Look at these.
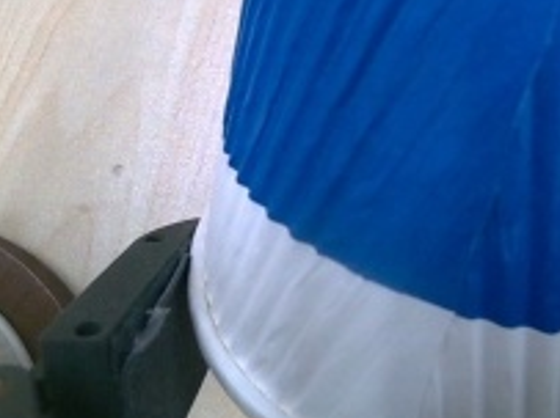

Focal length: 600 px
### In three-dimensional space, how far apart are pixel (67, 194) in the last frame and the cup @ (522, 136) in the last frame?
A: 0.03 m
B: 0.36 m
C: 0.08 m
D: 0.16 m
D

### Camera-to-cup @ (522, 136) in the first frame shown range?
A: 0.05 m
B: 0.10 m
A

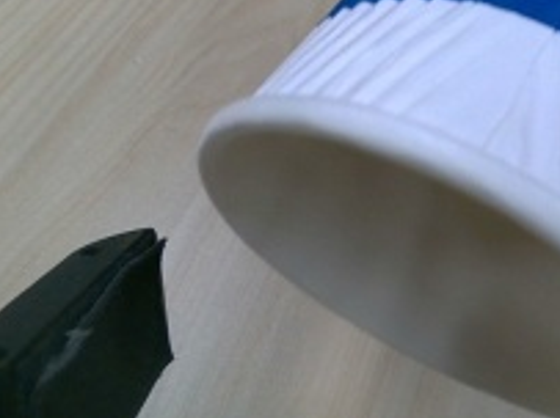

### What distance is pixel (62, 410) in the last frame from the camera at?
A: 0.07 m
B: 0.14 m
A

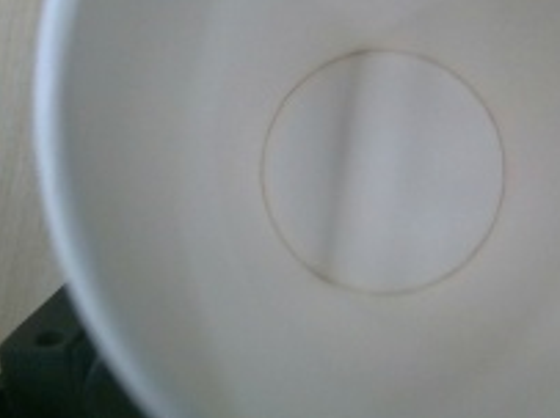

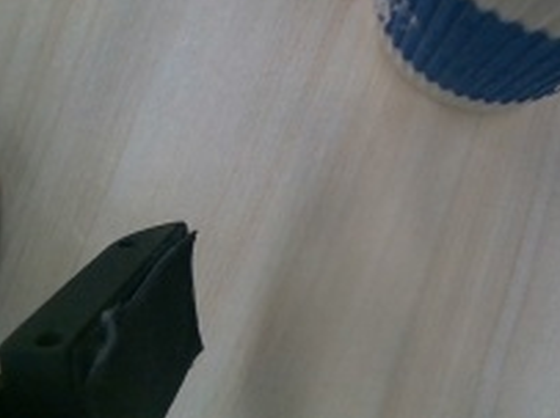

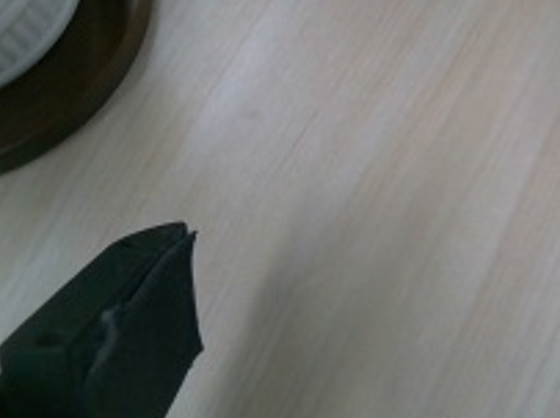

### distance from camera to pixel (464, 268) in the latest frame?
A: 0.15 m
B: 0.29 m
A

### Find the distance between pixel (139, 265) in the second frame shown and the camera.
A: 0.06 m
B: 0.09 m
B

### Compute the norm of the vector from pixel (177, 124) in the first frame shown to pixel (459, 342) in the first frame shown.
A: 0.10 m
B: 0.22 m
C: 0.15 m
C

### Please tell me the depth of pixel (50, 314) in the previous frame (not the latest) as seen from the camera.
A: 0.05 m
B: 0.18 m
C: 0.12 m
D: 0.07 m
D

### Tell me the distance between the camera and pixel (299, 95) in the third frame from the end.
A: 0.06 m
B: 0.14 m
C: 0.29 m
B

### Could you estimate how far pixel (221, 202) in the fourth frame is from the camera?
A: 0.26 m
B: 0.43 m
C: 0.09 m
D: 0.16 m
D

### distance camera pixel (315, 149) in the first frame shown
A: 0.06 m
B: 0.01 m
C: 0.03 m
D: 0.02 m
A

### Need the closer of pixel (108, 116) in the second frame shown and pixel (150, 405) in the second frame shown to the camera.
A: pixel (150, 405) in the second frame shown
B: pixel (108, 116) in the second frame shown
A

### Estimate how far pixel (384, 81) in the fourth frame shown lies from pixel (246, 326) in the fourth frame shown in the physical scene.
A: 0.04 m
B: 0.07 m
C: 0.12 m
B

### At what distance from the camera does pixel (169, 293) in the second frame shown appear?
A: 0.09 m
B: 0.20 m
B

